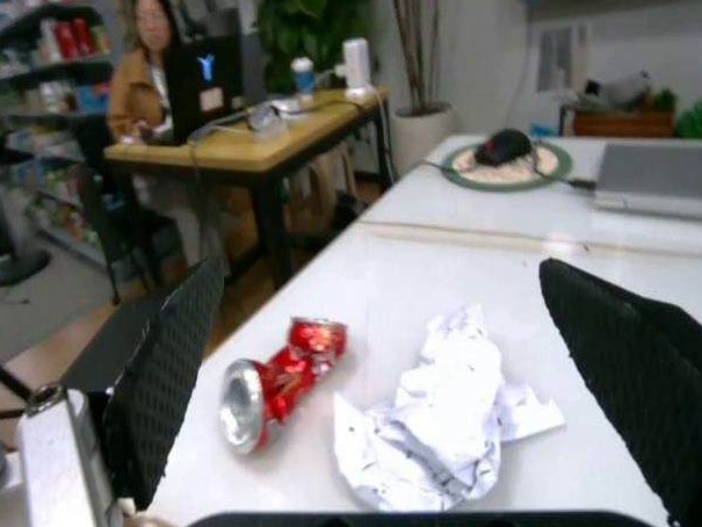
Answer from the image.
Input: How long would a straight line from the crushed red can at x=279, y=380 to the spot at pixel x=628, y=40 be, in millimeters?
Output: around 2326 mm
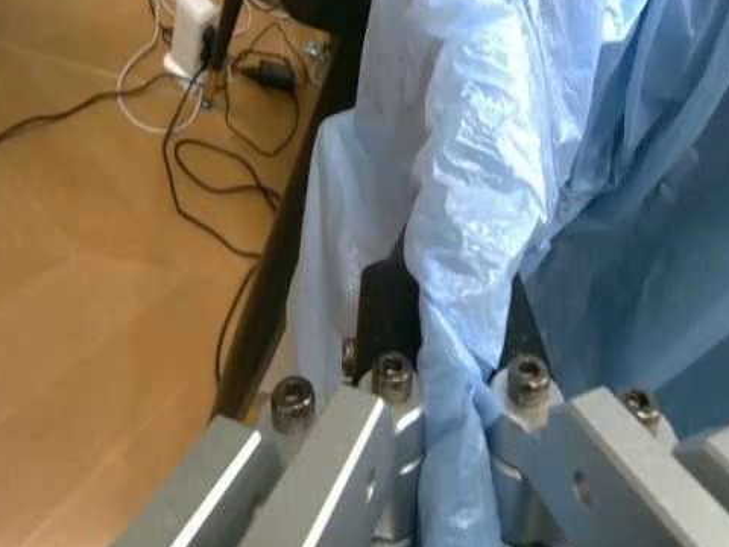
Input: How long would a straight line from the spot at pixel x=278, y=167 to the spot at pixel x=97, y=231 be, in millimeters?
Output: around 406 mm
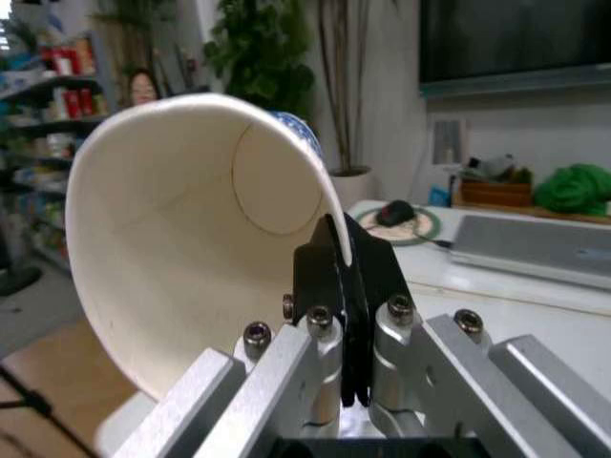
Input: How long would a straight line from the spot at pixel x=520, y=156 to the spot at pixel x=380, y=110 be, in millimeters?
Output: around 1026 mm
